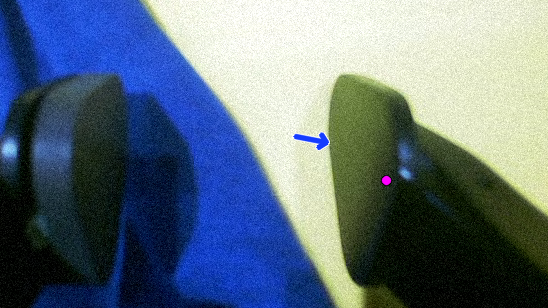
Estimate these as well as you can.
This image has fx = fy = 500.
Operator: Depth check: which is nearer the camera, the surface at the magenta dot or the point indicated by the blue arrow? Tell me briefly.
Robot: The surface at the magenta dot is closer.
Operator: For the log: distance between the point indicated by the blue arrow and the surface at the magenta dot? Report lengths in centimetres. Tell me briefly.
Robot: Looks like 3.8 cm.
